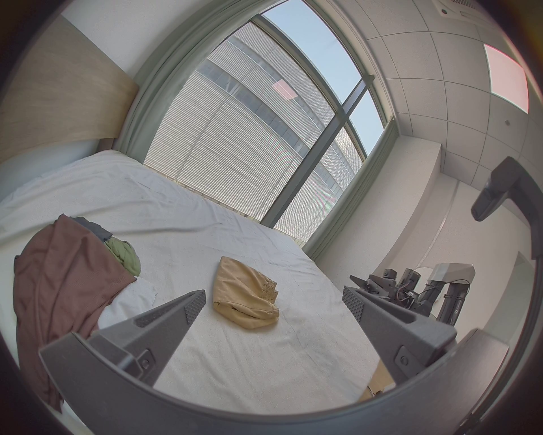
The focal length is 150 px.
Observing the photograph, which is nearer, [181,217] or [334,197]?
[181,217]

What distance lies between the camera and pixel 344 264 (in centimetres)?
191.5

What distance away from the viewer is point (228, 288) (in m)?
0.419

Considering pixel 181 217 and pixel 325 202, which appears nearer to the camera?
pixel 181 217

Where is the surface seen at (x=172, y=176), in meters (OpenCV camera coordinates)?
(-0.818, -0.352, 1.053)

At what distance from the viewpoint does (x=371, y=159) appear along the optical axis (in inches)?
71.83

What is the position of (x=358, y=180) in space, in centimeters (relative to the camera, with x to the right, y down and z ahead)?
(123.2, -53.8, 184.9)

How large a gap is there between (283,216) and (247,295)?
1313 mm

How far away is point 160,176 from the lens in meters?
0.883

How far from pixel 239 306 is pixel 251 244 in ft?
1.848

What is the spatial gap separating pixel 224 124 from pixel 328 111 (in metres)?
1.220

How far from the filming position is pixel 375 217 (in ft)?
6.065

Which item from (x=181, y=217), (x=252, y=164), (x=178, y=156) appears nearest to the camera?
(x=181, y=217)

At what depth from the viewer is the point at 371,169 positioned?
1881 millimetres

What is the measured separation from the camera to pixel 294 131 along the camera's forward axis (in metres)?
1.386

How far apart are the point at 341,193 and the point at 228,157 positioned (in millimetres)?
1630

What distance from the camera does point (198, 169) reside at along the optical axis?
1139 millimetres

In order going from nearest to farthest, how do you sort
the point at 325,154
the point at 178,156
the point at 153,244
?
the point at 153,244 < the point at 178,156 < the point at 325,154

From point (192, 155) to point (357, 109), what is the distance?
218.7 cm

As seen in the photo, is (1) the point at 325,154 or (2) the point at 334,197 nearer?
(1) the point at 325,154

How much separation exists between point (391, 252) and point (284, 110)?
2.209m

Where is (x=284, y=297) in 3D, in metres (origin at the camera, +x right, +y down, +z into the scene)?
(0.061, 0.358, 0.613)

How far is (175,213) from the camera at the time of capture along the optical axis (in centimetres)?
65.1
